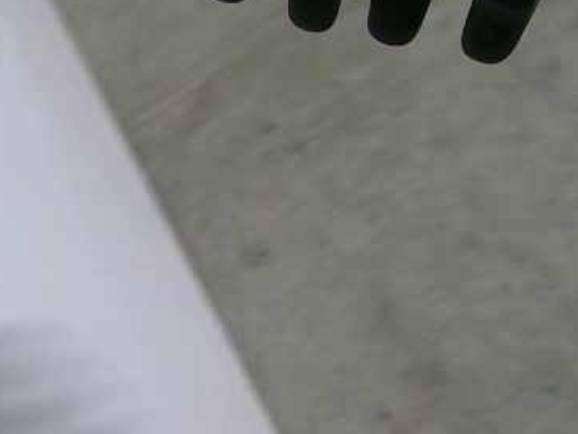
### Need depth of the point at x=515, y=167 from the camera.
~62.0 cm

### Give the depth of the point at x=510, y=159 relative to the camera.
~62.2 cm

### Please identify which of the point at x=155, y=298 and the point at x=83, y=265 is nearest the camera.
The point at x=83, y=265

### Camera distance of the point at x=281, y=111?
~68.0 cm

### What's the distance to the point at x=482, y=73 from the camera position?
~63.7 cm

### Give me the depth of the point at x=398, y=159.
~64.5 cm

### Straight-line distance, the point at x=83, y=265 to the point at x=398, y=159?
~34.1 cm

